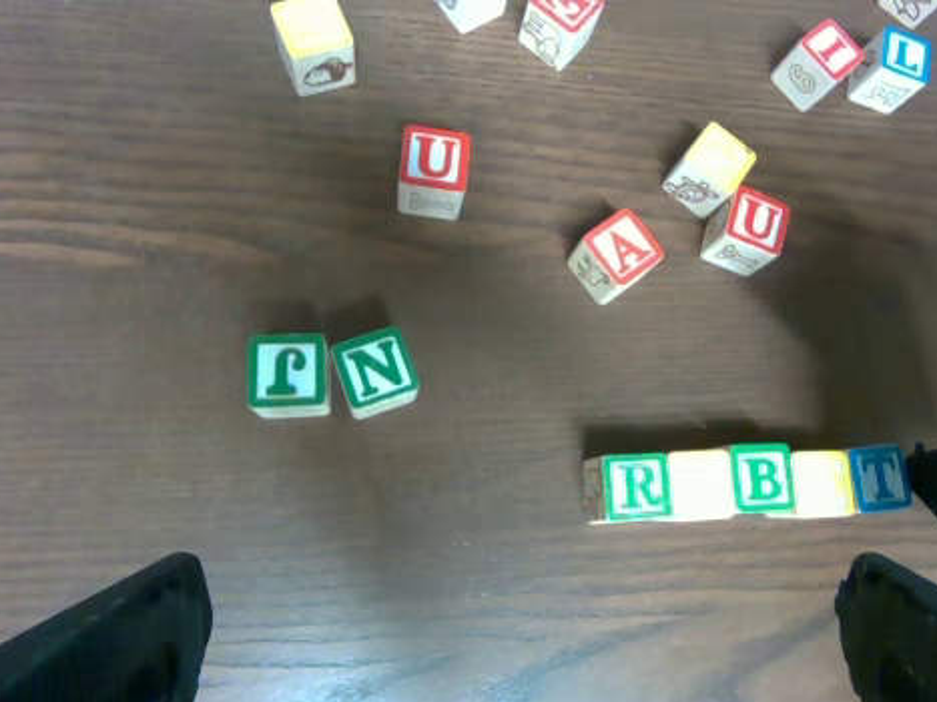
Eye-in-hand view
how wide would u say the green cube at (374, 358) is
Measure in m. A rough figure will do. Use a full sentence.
The real width of the green cube at (374, 358) is roughly 0.03 meters.
